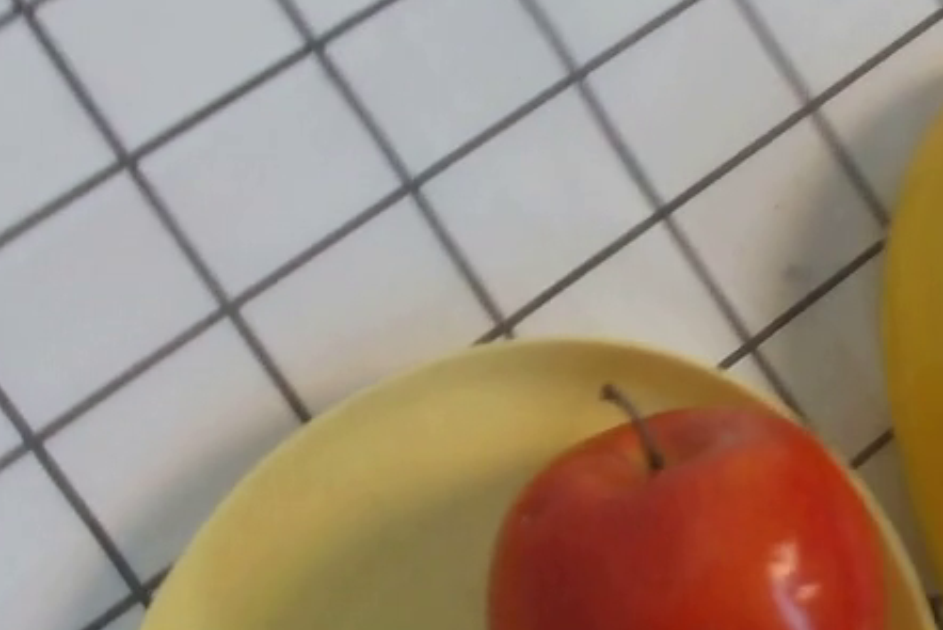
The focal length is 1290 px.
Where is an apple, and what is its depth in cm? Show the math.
Pixel: (688, 560)
Edge pixels: (493, 556), (880, 556)
Size in the image = 880 - 493 = 387 px
Actual size: about 8.0 cm
Depth = focal length * actual size / size in the image = 1290 * 8.0 / 387 = 26.7 cm
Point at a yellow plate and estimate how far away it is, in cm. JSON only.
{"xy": [323, 603], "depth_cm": 30.5}
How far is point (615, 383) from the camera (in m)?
0.312
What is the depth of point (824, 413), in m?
0.341
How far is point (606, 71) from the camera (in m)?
0.343
